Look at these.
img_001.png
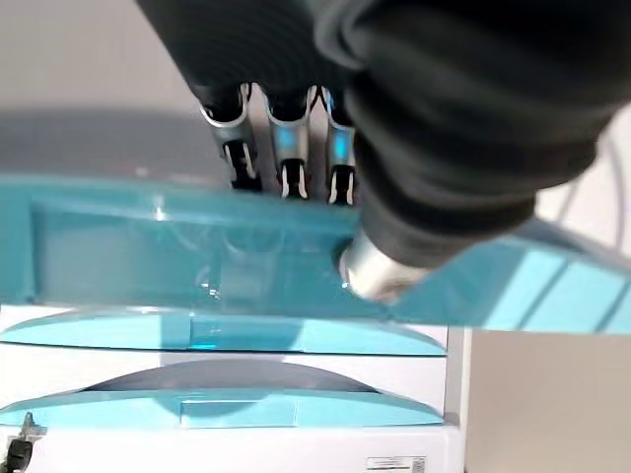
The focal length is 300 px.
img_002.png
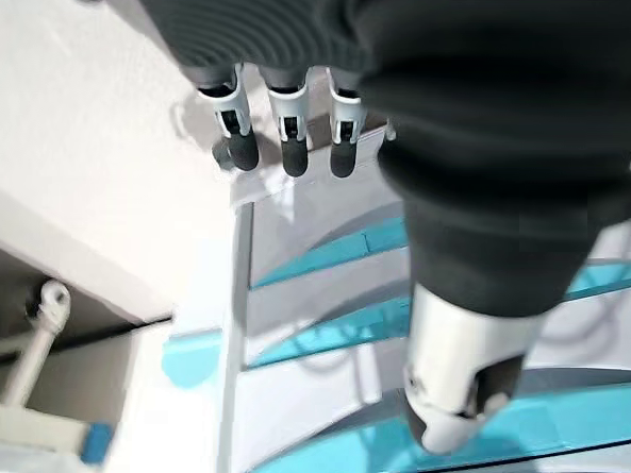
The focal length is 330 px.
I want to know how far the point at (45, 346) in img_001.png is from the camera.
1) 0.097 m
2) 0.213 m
2)
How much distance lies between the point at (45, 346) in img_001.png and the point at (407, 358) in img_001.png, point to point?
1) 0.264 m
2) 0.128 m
1)
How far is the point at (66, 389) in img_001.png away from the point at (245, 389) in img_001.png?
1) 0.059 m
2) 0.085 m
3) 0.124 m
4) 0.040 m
3)
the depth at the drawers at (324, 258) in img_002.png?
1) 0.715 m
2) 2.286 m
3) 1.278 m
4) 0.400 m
4)
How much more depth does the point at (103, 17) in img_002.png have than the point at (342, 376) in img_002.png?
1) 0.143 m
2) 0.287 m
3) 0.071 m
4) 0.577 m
2)
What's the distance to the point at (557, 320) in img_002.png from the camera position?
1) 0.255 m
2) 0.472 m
1)
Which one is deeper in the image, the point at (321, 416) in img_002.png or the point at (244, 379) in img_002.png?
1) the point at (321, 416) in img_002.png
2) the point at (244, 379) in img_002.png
2)
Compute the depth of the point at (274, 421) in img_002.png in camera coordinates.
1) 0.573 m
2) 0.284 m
2)
